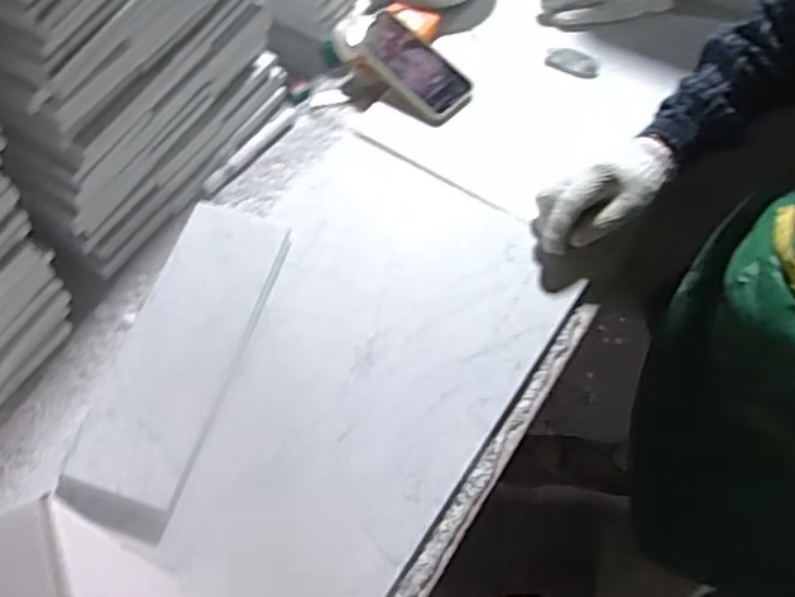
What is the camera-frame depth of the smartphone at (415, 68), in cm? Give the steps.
Opposite edges: (365, 31), (458, 112)
True span parallel to the image plane: about 14.3 cm
Span in pixels = sqrt((458 - 365)^2 + (112 - 31)^2) = 123 px
Focal length: about 710 px
Depth = focal length * true span / span in pixels = 710 * 14.3 / 123 = 82.5 cm
